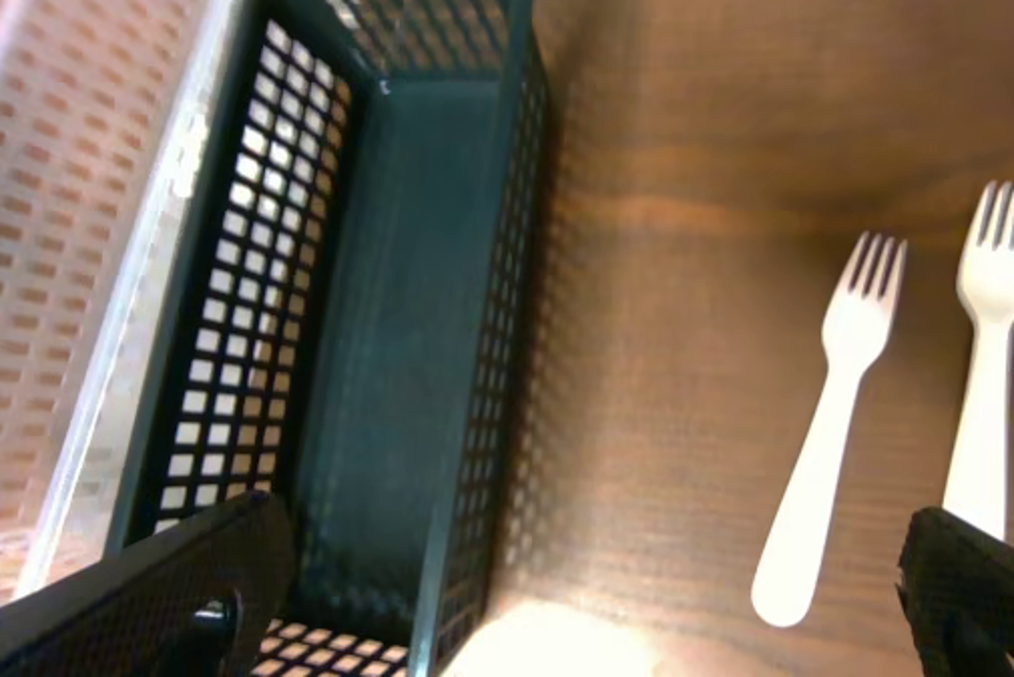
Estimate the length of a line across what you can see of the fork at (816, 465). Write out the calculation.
Physical size: about 16.5 cm
Endpoints: (771, 623), (881, 238)
Size in the image = sqrt((881 - 771)^2 + (623 - 238)^2) = 400 px
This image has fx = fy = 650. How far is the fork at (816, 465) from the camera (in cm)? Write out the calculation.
Distance = focal length * physical size / size in the image = 650 * 16.5 / 400 = 26.8 cm
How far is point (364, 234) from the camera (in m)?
0.326
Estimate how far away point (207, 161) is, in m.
0.250
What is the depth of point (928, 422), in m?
0.261
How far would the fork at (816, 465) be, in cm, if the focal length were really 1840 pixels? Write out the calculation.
Distance = focal length * physical size / size in the image = 1840 * 16.5 / 400 = 75.9 cm
